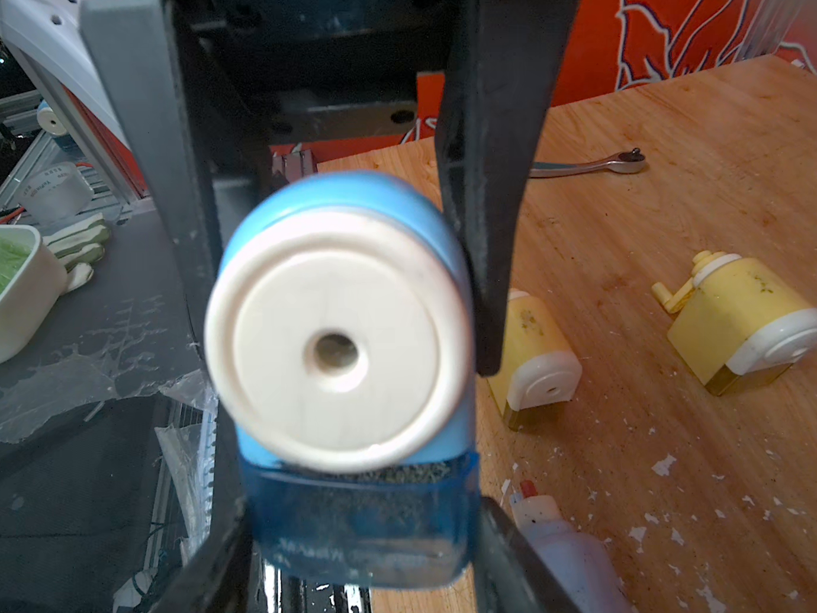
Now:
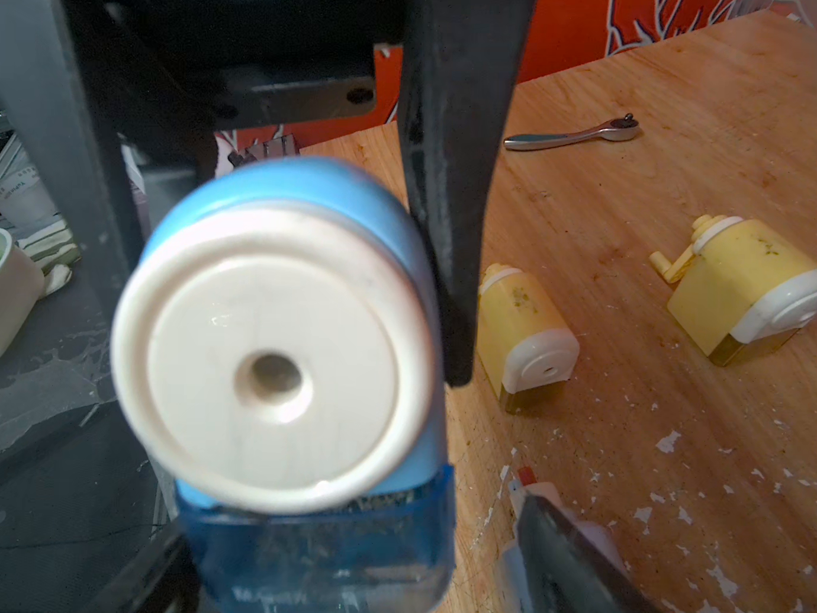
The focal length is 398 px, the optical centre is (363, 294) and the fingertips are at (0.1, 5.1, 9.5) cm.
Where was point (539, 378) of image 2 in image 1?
[542, 397]
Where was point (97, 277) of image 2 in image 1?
[186, 267]
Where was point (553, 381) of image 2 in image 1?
[555, 401]
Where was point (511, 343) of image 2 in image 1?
[517, 362]
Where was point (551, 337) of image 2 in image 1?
[555, 358]
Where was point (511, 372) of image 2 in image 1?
[516, 391]
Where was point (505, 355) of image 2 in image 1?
[511, 374]
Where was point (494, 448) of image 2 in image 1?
[496, 462]
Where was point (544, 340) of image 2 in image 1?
[549, 361]
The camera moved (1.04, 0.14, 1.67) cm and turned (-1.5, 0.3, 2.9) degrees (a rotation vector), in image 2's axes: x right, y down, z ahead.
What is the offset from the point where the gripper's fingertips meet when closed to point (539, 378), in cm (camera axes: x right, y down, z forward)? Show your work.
Match in image 1: (542, 397)
Lens distortion: small
Without the rotation = (542, 397) rotated by (1.5, -0.3, -2.9) degrees = (543, 377)
Shift in x = 543 - 539 = 4 px, too small to triangulate
Depth: about 27.1 cm
Right of the camera: about 12.0 cm
Down from the camera: about 5.4 cm
From the fingertips = (right, down, depth) - fingertips = (12.0, 5.4, 27.1) - (0.1, 5.1, 9.5) = (11.9, 0.3, 17.6) cm
Between the fingers? no
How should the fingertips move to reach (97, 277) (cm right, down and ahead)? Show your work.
Match in image 1: (186, 267)
Lens distortion: small
Without the rotation = (186, 267) rotated by (1.5, -0.3, -2.9) degrees = (182, 266)
Shift in x = 182 - 97 = 85 px
Pixels from centre = 182 - 363 = -181 px
Depth = (focal length * move right - pixels from centre * move ahead) / shift = (398 * 1.04 - (-181) * 1.67) / 85 = (413.92 - (-302.27)) / 85 = 716.19 / 85 = 8.4 cm
Right of the camera = (x - centre x) * depth / focal length = (97 - 363) * 8.4 / 398 = -5.6 cm
Down from the camera = (y - centre y) * depth / focal length = (277 - 294) * 8.4 / 398 = -0.4 cm
From the fingertips = (right, down, depth) - fingertips = (-5.6, -0.4, 8.4) - (0.1, 5.1, 9.5) = (-5.7, -5.5, -1.1) cm
Between the fingers? no
